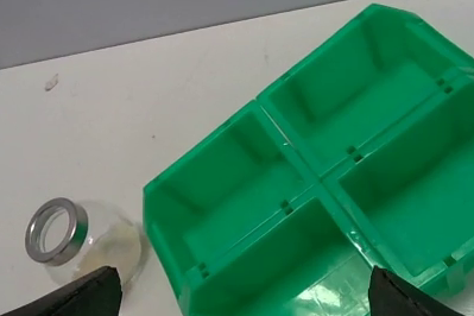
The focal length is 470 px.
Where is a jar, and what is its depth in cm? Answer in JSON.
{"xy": [75, 239], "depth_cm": 44.7}
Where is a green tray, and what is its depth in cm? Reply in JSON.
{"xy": [389, 153], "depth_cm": 38.6}
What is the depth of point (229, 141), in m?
0.463
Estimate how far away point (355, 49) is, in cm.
45.2
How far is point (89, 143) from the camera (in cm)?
64.6
